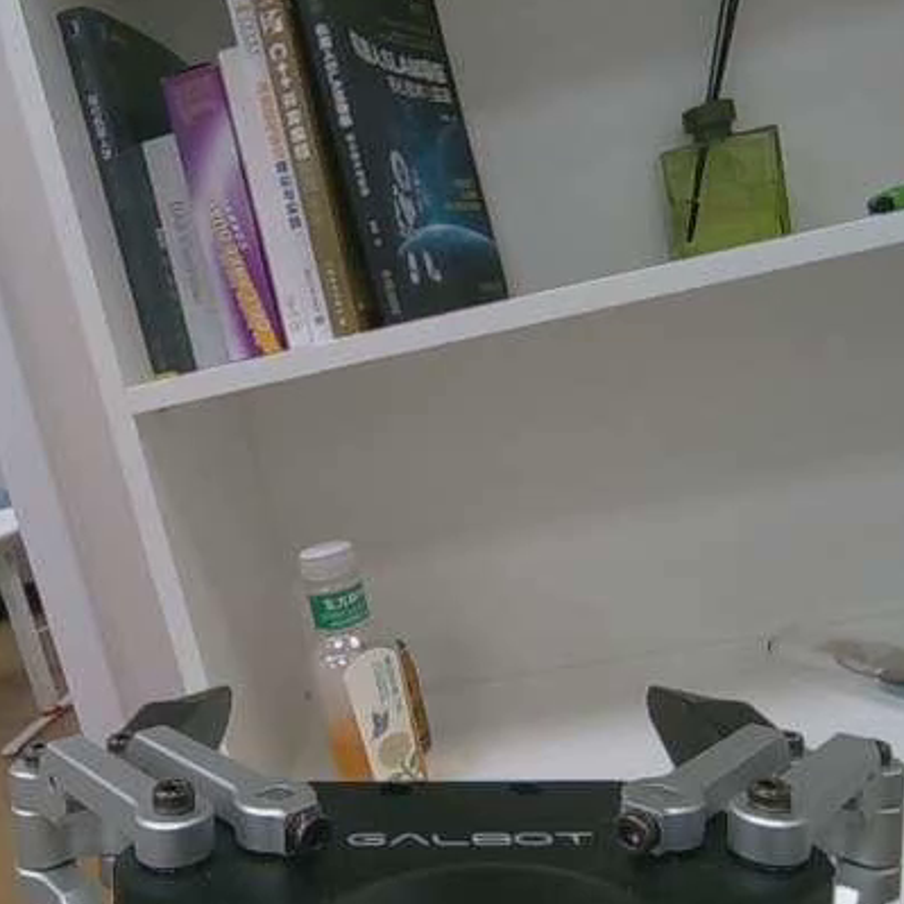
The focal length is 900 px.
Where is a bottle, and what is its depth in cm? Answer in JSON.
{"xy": [363, 696], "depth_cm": 61.8}
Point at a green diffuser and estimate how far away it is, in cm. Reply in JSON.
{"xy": [726, 193], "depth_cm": 69.3}
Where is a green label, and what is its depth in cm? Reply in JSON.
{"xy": [338, 610], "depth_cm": 62.3}
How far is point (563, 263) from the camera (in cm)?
74.6
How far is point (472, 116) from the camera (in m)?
0.732
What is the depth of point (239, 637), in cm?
68.9
